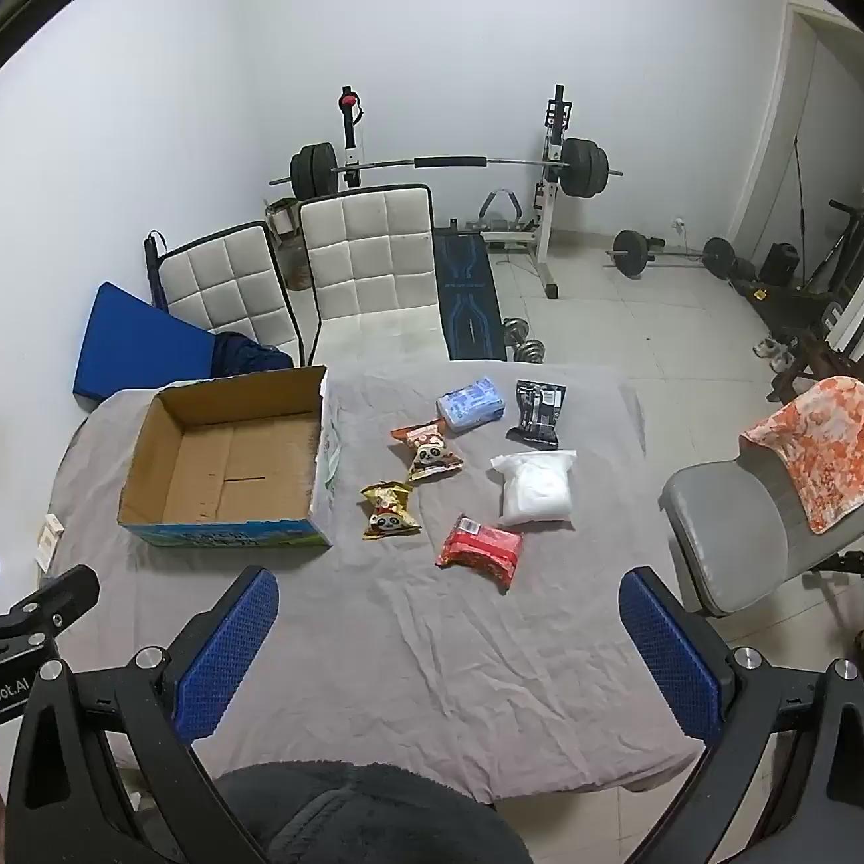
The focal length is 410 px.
Q: Suppose the planner mirrors the frame horizontally. Which side, left or right, holds the cardboard box at (235,460)?
A: right
Q: Is it true that the part of the cardboard box at (235,460) is anywhere but the right half of the image?
A: yes
